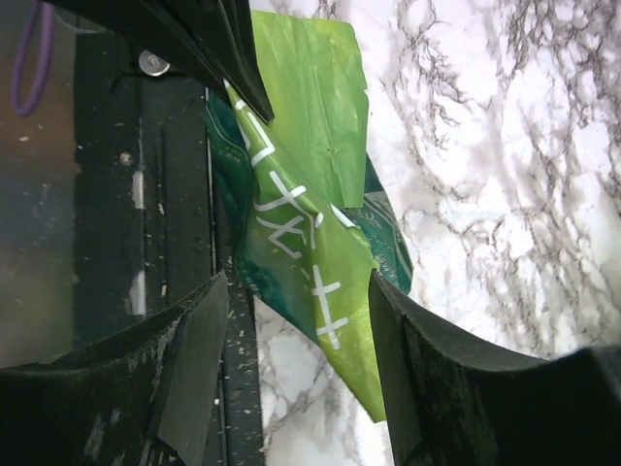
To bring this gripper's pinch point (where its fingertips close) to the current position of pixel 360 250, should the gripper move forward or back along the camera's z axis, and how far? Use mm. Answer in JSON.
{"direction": "forward", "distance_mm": 29}

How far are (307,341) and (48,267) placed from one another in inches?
9.54

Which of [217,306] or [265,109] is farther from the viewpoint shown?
[265,109]

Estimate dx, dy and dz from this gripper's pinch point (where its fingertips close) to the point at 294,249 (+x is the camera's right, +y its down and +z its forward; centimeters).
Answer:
(-0.3, -1.2, 4.6)

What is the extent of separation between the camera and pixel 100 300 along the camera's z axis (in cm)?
33.6

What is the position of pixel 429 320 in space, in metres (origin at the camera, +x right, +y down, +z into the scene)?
(0.030, 0.022, 0.098)

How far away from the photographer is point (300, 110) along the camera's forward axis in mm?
224

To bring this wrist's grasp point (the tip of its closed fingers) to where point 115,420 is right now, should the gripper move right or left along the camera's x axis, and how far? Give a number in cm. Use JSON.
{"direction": "left", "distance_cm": 2.8}

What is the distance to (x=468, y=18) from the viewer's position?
0.41 metres

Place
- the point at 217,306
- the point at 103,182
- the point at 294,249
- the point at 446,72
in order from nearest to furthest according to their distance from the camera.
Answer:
the point at 217,306 < the point at 294,249 < the point at 103,182 < the point at 446,72

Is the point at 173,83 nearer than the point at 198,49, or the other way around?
the point at 198,49

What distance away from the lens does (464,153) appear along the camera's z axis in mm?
384

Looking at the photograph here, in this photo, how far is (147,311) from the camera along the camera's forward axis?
339 millimetres

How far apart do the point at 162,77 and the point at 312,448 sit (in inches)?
14.80

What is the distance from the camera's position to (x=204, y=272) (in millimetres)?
350

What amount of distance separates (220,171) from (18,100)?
246mm

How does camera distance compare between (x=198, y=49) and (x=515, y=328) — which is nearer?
(x=198, y=49)

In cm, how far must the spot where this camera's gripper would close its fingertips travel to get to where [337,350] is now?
4.1

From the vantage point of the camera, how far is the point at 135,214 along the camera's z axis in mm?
351

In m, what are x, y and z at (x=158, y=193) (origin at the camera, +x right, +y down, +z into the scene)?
(-0.146, -0.039, 0.358)

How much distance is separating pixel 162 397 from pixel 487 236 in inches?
13.92

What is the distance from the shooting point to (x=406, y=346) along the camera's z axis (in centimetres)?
9.1

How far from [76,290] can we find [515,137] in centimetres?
45.0

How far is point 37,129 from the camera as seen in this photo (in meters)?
0.36

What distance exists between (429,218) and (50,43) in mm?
412

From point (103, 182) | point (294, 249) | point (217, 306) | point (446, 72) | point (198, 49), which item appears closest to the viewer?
point (217, 306)

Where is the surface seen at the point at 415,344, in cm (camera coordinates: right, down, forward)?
(2.3, 2.4, 8.5)
